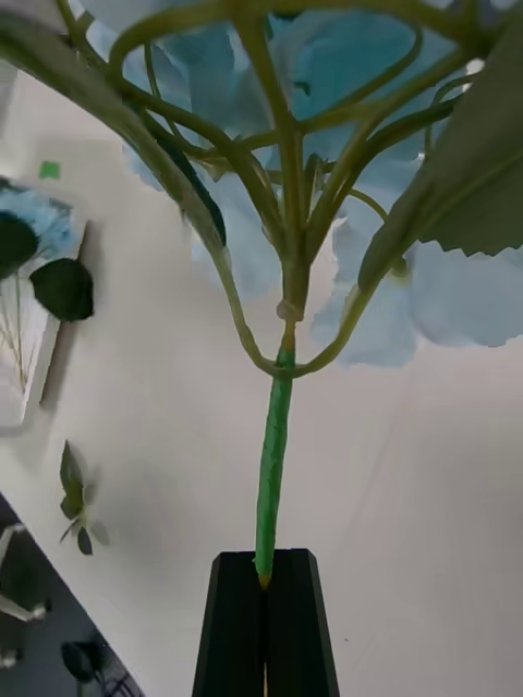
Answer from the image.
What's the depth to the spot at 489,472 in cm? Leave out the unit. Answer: 30.3
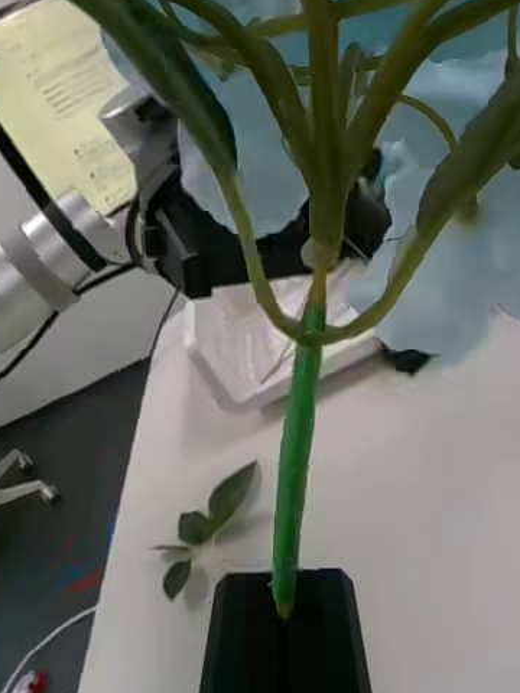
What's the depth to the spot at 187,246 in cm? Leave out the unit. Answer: 26.7
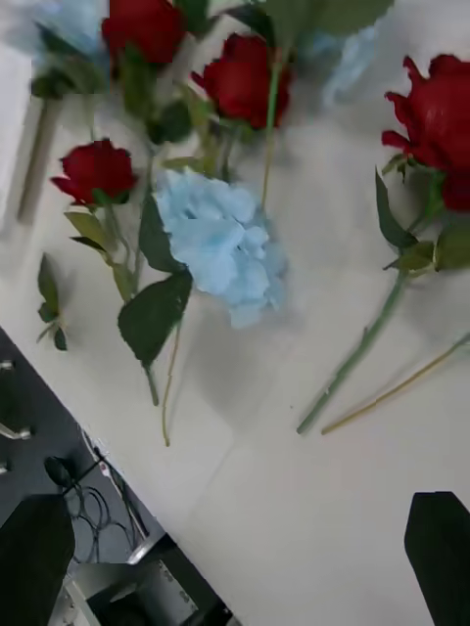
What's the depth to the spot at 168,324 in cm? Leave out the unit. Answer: 30.3
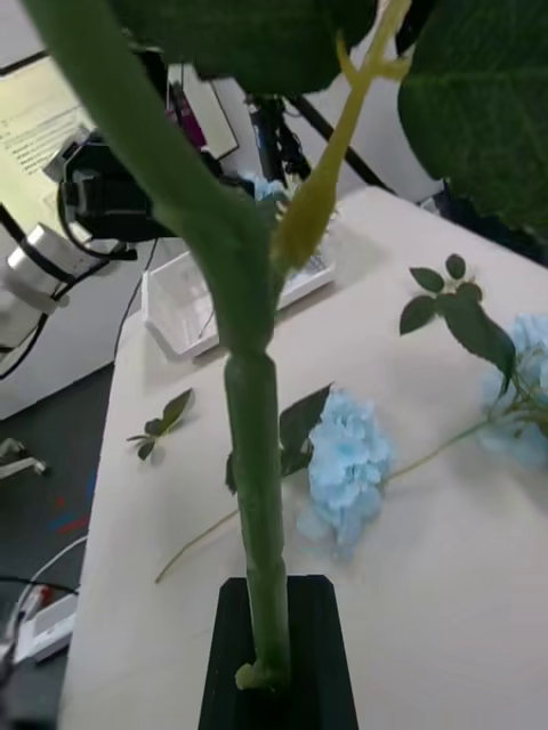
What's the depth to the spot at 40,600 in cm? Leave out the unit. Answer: 155.5
